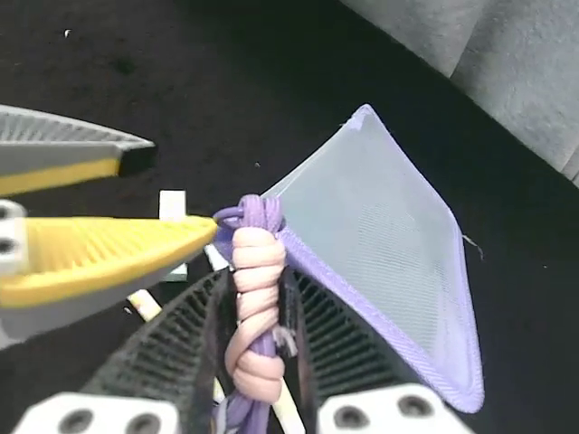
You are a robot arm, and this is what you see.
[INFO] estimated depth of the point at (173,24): 37.1 centimeters.
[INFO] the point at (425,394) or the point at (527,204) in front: The point at (425,394).
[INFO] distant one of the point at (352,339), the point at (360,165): The point at (360,165).
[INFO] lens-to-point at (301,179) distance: 32.8 centimeters.
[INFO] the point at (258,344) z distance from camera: 11.8 centimeters.
